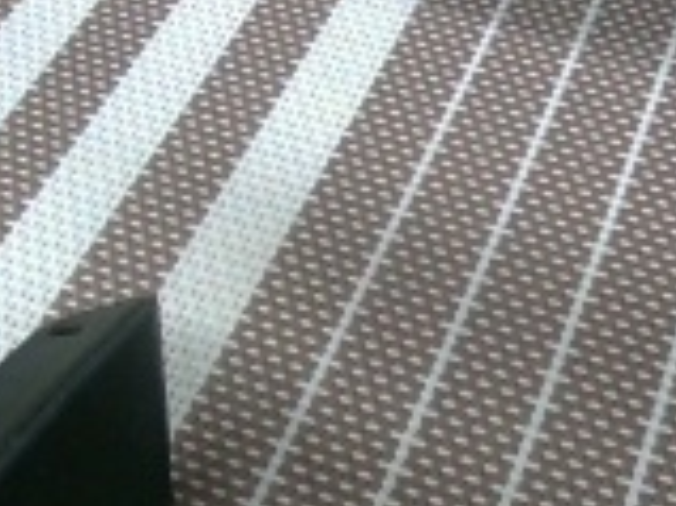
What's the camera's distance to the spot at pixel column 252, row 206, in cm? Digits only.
12.3
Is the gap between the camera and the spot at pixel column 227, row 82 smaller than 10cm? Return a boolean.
False
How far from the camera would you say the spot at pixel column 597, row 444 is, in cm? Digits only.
10.0
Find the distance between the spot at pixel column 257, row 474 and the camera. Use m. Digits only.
0.103
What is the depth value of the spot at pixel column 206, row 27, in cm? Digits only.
14.1
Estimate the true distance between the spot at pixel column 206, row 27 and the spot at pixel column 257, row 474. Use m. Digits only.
0.070
